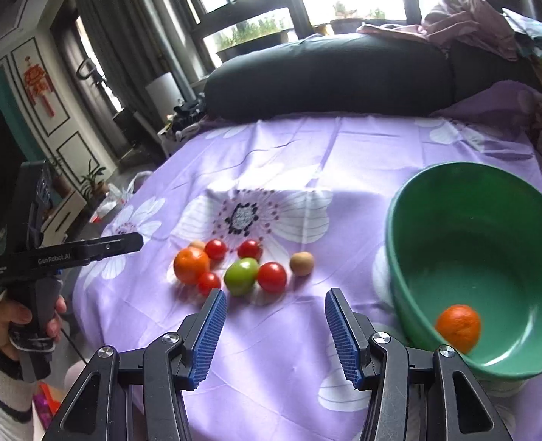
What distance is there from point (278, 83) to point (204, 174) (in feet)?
1.13

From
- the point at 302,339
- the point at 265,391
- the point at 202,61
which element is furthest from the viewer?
the point at 202,61

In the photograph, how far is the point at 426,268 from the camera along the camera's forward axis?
0.19 m

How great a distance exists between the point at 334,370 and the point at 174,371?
0.12 metres

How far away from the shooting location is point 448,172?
0.596 feet

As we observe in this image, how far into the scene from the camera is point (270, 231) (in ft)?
0.94

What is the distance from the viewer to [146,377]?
0.05 m

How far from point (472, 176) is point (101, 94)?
8.905 feet

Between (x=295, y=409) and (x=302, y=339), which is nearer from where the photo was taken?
(x=295, y=409)

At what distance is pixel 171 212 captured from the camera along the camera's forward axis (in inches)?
16.20

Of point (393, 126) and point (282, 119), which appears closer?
point (393, 126)

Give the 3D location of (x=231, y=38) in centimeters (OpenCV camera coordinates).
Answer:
(-25.3, -113.3, 111.4)

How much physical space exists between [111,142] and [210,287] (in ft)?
8.35

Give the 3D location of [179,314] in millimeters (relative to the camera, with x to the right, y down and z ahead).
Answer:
(-105, 106, 237)

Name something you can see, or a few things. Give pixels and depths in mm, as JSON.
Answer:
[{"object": "green bowl", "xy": [430, 185], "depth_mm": 187}]

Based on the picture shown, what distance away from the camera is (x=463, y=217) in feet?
0.63

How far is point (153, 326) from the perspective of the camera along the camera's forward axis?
21.9cm

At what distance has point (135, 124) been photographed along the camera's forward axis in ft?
3.90
